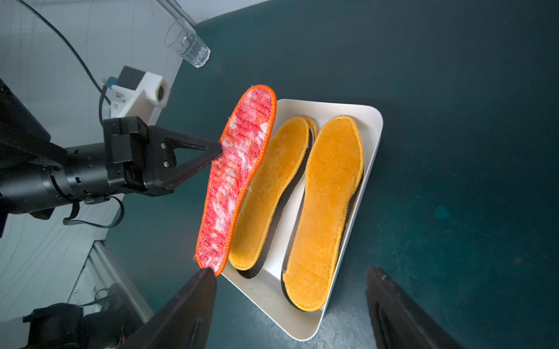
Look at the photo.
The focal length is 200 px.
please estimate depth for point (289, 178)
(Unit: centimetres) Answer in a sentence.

From the lens, point (289, 178) is about 29.5 cm away.

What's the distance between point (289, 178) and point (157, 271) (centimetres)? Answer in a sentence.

A string stretched from point (289, 178) to point (157, 271) would measure 36.4 cm.

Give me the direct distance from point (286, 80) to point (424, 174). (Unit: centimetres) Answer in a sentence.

Point (286, 80) and point (424, 174) sit about 28.9 cm from each other.

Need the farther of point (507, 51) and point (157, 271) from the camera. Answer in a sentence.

In terms of distance to the camera, between point (507, 51) and point (157, 271) the larger belongs to point (157, 271).

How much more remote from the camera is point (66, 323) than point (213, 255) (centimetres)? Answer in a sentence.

The depth of point (66, 323) exceeds that of point (213, 255) by 8.6 cm.

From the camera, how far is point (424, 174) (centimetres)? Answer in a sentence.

From the lens, point (424, 174) is about 23.6 cm away.

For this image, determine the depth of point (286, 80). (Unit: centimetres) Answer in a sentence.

The distance between the camera and point (286, 80) comes out to 39.8 cm.

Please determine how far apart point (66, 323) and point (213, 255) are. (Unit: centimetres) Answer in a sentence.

As the crow flies, point (66, 323) to point (213, 255) is 32.2 cm.

